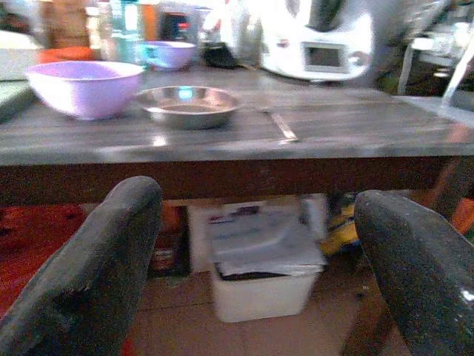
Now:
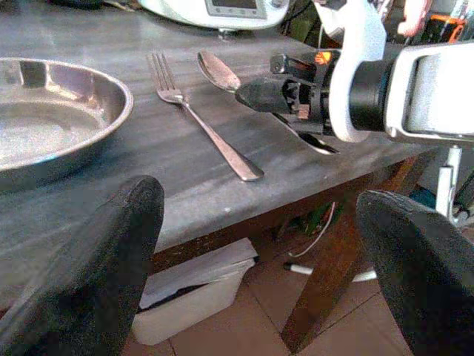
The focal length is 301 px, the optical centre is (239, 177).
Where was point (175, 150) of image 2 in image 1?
[259, 128]
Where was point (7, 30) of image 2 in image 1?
[188, 78]
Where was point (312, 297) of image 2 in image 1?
[366, 304]
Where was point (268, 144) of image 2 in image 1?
[309, 131]
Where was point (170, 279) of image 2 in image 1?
[250, 262]
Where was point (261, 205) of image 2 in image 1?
[294, 151]
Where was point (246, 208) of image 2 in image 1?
[285, 150]
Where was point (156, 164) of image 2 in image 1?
[248, 131]
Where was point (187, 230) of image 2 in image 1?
[255, 152]
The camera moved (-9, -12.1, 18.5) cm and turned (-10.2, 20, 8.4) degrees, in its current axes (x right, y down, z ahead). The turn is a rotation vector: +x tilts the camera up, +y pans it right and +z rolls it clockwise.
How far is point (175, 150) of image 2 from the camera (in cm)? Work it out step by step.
Same point in image 1: (259, 128)
Lens distortion: small
Without the rotation = (259, 128) rotated by (10.2, -20, -8.4) degrees = (137, 72)
Shift in y = 72 − 150 = -78 px
Pixels from centre = 72 − 177 = -105 px
Depth = (focal length × move down − pixels from centre × move ahead) ÷ shift = (301 × (-12.1) − (-105) × 18.5) ÷ (-78) = (-3642.1 − (-1942.5)) ÷ (-78) = -1699.6 ÷ (-78) = 21.8 cm
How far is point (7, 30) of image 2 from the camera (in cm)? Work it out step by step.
Same point in image 1: (188, 78)
Lens distortion: small
Without the rotation = (188, 78) rotated by (10.2, -20, -8.4) degrees = (35, 13)
Shift in x = 35 − 7 = 28 px
Pixels from centre = 35 − 239 = -204 px
Depth = (focal length × move right − pixels from centre × move ahead) ÷ shift = (301 × (-9) − (-204) × 18.5) ÷ 28 = (-2709 − (-3774)) ÷ 28 = 1065 ÷ 28 = 38.0 cm
